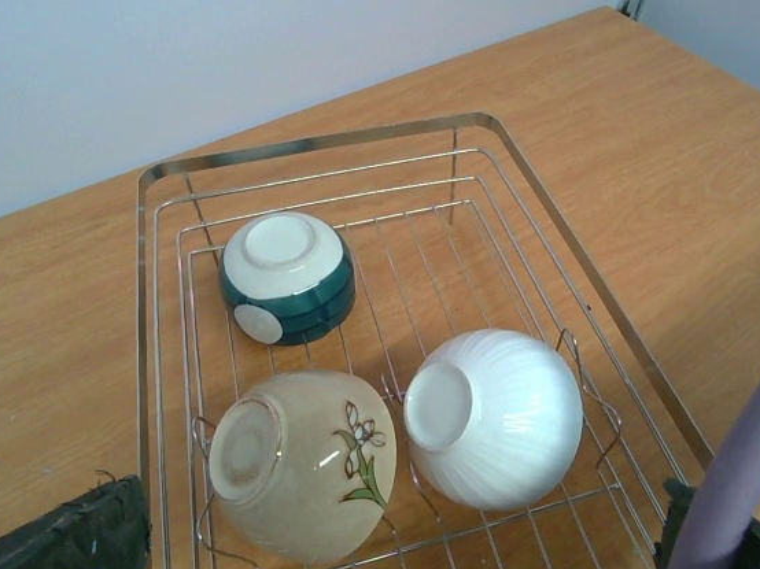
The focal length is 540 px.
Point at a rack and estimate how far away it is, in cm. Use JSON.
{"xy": [461, 243], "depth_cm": 53.5}
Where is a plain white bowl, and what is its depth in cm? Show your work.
Position in the image: (491, 407)
Edges: (493, 329), (493, 509)
Apparent size = 509 - 329 = 180 px
True size ≈ 10.8 cm
Depth = focal length × true size / apparent size = 540 × 10.8 / 180 = 32.4 cm
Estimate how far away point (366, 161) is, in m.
0.604
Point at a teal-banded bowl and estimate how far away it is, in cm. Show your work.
Position in the image: (287, 287)
Edges: (220, 279), (354, 279)
Apparent size = 354 - 220 = 134 px
True size ≈ 10.5 cm
Depth = focal length × true size / apparent size = 540 × 10.5 / 134 = 42.3 cm
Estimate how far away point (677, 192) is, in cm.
58.1
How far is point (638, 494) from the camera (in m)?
0.395
